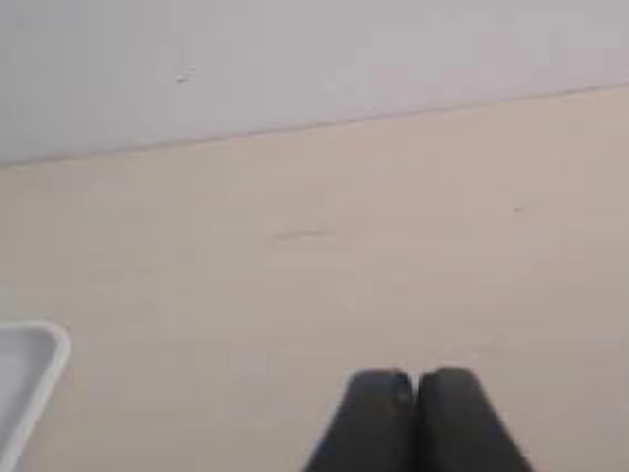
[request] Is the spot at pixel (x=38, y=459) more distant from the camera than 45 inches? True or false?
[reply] False.
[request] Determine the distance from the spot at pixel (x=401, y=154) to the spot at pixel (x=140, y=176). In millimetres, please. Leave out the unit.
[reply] 161
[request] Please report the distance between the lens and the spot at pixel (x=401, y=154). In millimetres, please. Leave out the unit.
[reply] 652
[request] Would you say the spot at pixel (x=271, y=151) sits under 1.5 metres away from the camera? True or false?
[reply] True.
